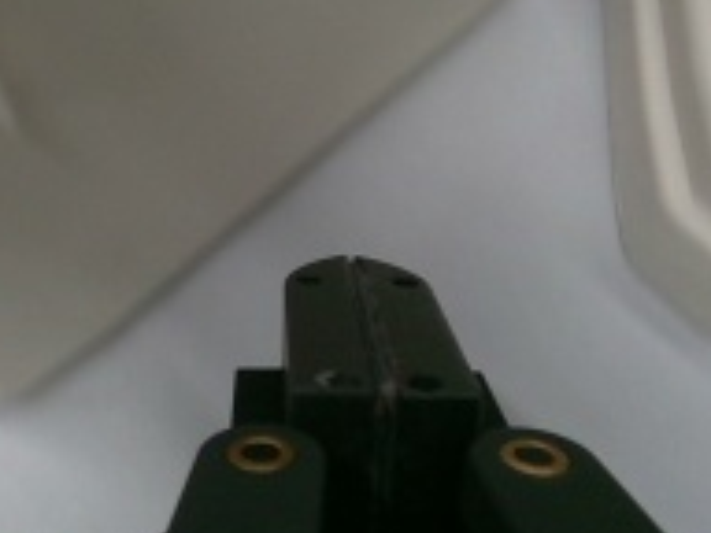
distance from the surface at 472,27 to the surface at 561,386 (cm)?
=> The direct distance between the surface at 472,27 and the surface at 561,386 works out to 8.2 centimetres.
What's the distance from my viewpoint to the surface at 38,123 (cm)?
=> The image puts the surface at 38,123 at a depth of 9.4 centimetres.
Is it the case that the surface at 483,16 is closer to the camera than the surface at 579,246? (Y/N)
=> N
